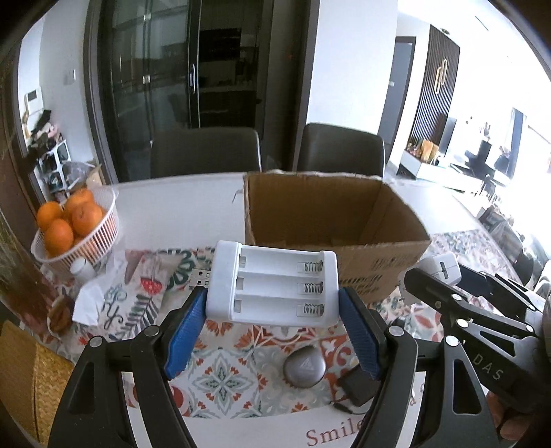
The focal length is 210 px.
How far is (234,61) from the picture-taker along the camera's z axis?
1.585 meters

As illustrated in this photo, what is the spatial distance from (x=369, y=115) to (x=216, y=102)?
5.110ft

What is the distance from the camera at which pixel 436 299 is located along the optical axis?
9.8 cm

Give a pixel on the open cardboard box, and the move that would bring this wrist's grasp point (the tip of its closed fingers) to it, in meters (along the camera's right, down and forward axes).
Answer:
(330, 220), offset (0.102, -0.059, 0.236)

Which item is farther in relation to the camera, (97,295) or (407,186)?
(407,186)

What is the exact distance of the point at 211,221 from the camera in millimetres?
443

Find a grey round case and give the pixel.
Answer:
(305, 366)

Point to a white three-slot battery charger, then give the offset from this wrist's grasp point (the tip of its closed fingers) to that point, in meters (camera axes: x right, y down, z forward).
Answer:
[272,284], offset (0.000, -0.006, -0.012)

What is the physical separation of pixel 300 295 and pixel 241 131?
0.611 meters

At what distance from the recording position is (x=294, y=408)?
0.654 ft

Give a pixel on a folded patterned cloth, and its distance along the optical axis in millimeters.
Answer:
(138,296), 240 millimeters

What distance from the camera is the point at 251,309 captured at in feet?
0.365

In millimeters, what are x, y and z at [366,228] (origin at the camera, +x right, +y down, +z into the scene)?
(179, -11, 380)

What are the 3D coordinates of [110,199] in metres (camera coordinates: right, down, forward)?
(-0.378, -0.081, 0.380)

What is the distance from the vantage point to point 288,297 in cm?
11.6

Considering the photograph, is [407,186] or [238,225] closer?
[238,225]

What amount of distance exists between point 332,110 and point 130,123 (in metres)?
1.466

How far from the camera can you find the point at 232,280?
0.111 m

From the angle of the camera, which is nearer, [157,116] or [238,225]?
[238,225]

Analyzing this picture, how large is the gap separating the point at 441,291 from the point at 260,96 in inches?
63.61

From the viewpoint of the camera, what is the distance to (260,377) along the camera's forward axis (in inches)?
9.05
